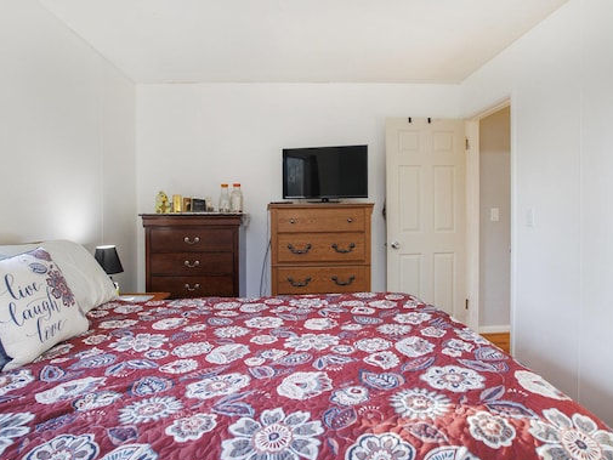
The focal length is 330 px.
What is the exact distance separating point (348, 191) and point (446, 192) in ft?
2.94

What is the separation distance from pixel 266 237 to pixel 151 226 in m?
1.01

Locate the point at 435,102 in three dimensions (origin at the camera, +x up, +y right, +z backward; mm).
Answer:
(1225, 1234, -3066)

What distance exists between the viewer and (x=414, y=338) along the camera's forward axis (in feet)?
3.86

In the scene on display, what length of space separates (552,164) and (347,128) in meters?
1.67

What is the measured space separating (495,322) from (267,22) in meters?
3.20

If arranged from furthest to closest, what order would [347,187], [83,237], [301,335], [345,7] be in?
[347,187] > [83,237] > [345,7] > [301,335]

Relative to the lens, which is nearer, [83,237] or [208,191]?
[83,237]

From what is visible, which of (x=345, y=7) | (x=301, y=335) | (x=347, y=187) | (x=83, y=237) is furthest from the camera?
(x=347, y=187)

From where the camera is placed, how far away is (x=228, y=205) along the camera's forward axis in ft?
9.60

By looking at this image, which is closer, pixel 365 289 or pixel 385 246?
pixel 365 289

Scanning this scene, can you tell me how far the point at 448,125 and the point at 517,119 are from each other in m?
0.73

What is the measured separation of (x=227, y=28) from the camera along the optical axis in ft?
6.91

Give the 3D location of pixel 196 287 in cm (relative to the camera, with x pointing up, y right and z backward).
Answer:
(-43, -85, -252)

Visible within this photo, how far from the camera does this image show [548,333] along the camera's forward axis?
2.03 m

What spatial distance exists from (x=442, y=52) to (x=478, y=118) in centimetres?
74

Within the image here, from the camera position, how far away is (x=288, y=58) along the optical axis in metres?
2.53

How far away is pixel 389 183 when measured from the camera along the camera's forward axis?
290cm

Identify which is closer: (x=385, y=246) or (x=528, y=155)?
(x=528, y=155)

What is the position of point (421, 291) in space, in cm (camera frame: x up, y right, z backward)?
(-55, 105, -295)

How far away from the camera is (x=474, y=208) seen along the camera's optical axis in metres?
2.95

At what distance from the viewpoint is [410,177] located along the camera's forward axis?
2.91 m

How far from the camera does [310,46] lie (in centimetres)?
234
